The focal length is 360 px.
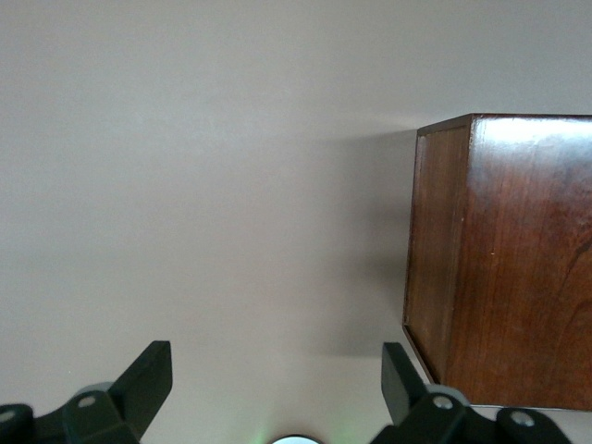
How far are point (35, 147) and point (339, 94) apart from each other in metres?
0.530

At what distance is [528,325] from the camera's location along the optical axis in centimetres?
41.2

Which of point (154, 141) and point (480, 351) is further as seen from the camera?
point (154, 141)

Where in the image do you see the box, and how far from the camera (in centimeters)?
[504,259], 39.9 centimeters

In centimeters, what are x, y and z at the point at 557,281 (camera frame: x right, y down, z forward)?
(29.2, 6.3, 40.1)

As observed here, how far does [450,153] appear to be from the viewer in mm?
436

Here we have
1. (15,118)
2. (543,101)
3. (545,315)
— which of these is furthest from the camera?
(15,118)

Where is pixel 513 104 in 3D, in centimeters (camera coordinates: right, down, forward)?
(34.4, -19.4, 56.9)

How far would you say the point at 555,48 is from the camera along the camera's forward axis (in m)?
0.552

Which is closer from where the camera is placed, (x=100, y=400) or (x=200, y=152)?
(x=100, y=400)

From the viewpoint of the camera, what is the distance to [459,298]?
1.346ft

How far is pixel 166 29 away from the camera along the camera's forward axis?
57.2 centimetres

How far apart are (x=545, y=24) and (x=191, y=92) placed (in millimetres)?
563

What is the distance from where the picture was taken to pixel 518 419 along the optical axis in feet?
0.313

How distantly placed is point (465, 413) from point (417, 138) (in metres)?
0.536

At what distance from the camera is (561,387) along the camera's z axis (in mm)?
424

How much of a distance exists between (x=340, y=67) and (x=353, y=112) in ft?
0.237

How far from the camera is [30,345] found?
0.683 m
